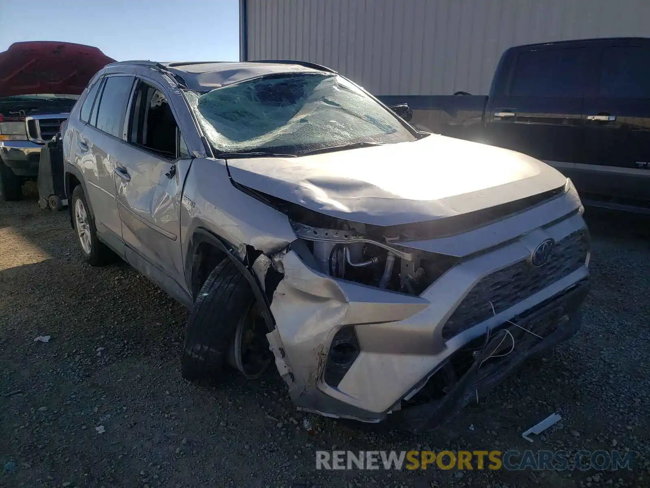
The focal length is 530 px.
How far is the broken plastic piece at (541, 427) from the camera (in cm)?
261.3
